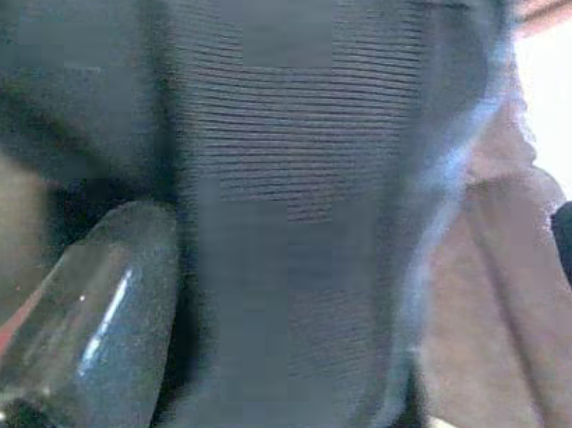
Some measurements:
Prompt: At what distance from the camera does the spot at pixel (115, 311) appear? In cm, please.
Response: approximately 6.9cm

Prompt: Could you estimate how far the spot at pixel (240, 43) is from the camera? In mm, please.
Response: approximately 100mm

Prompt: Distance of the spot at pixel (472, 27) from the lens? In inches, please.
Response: approximately 4.6in

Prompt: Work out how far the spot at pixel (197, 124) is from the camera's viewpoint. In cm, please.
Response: approximately 9.4cm

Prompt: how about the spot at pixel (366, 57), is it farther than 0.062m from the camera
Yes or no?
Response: yes

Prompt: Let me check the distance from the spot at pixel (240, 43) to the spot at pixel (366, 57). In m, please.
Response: approximately 0.024m

